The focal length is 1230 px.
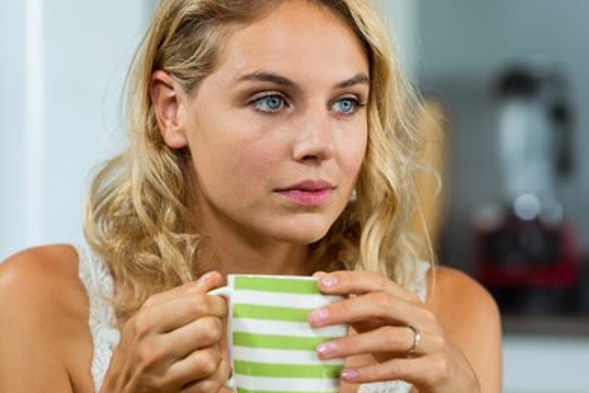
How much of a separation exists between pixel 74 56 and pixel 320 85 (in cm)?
87

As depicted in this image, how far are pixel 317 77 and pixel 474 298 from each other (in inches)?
15.9

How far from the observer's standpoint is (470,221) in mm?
3466

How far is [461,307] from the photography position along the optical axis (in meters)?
1.42

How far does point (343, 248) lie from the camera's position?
141 centimetres

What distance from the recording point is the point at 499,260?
123 inches

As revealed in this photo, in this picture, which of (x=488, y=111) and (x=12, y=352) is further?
(x=488, y=111)

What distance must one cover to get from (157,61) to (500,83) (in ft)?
6.94

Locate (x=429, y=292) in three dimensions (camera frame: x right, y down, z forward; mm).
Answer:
(161, 114, 1454)

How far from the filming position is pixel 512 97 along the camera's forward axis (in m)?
3.25

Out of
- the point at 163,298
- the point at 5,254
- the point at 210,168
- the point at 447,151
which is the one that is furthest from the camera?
the point at 447,151

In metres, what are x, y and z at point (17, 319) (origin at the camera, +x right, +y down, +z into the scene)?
(-0.29, 0.13, 1.29)

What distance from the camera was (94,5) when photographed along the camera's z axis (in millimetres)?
1969

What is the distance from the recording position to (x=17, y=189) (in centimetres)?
199

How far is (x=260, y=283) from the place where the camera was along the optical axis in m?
0.96

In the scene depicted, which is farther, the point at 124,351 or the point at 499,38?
the point at 499,38

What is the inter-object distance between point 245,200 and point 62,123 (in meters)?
0.82

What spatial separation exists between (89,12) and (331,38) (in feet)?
2.83

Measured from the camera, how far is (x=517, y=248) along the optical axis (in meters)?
3.11

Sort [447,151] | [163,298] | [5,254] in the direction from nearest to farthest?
[163,298]
[5,254]
[447,151]

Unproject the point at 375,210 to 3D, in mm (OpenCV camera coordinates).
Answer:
(90, 16, 1364)

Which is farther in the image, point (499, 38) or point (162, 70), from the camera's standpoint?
point (499, 38)

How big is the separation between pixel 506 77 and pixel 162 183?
6.76 ft
